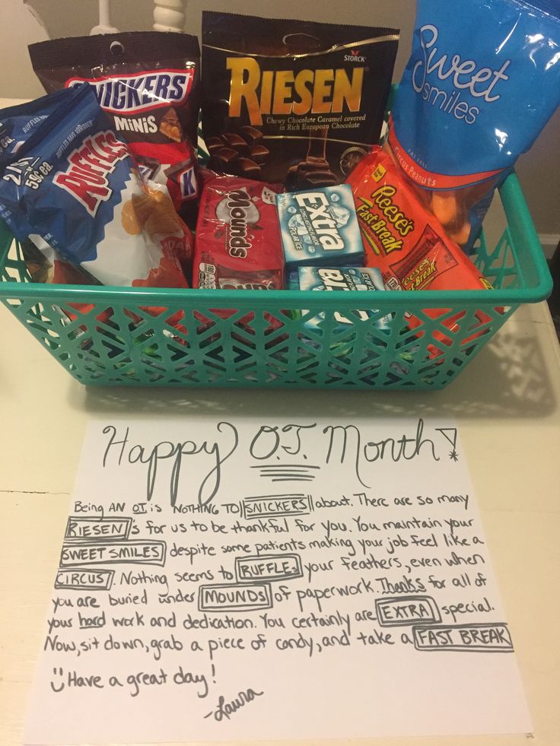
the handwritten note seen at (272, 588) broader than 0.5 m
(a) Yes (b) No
(b)
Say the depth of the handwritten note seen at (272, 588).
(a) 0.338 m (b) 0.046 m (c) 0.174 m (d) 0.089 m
(a)
